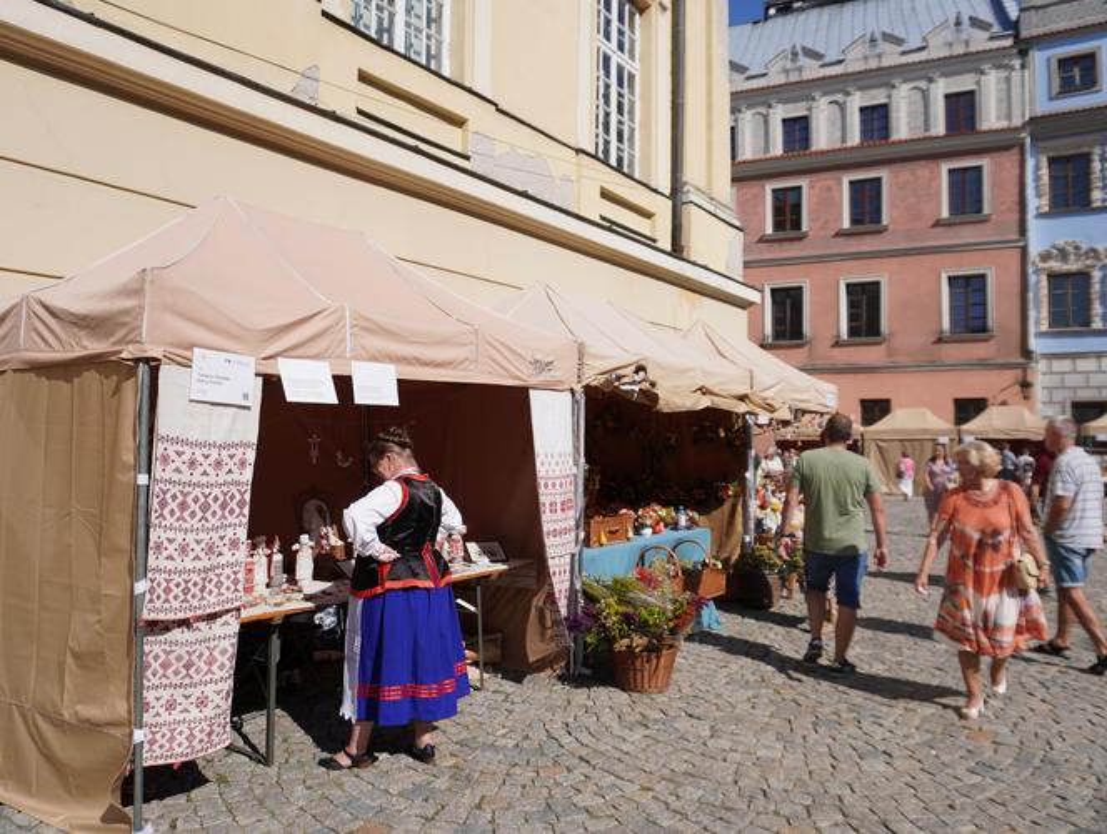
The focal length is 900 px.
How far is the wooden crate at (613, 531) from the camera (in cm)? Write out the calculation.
Endpoints: (587, 533), (634, 524)
Real span ≈ 38.6 cm
Span in the image = √((634 − 587)² + (533 − 524)²) = 48 px
Distance from the camera = focal length × real span / span in the image = 900 × 38.6 / 48 = 723.8 cm
